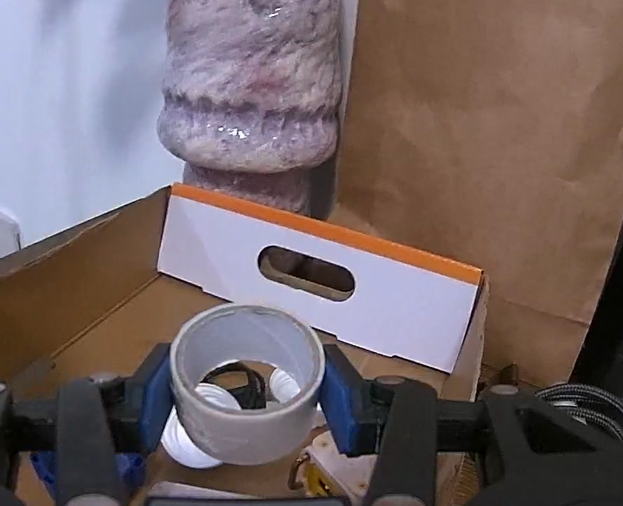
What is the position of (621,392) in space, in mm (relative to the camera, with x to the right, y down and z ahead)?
(187, 83, 263)

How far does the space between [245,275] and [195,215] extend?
0.055 m

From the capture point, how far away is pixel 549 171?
0.293 metres

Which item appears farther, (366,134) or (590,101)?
(366,134)

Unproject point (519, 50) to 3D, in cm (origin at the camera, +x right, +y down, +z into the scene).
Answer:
(13.0, -12.2, 28.5)

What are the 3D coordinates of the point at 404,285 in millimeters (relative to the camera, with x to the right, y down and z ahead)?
(58, 20, 324)

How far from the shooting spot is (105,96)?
0.562 m

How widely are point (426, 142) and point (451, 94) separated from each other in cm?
3.6

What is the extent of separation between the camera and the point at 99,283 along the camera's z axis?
1.048ft

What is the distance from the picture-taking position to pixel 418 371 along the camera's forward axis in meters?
0.326

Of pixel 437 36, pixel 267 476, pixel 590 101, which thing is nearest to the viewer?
pixel 267 476

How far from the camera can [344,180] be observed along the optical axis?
1.275 ft

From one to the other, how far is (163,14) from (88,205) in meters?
0.289

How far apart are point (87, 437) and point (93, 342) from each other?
26.2cm

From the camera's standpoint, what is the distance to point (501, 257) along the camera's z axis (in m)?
0.319

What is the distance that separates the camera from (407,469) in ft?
0.227

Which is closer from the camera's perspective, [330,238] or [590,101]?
[590,101]

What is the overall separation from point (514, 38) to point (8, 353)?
0.352 meters

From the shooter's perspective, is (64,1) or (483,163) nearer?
(483,163)

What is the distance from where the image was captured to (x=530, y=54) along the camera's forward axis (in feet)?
0.923

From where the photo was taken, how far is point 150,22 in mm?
492

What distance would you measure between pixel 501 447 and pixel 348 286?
29.8cm

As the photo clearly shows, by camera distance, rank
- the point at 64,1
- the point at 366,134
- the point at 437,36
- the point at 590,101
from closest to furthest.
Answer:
the point at 590,101 < the point at 437,36 < the point at 366,134 < the point at 64,1
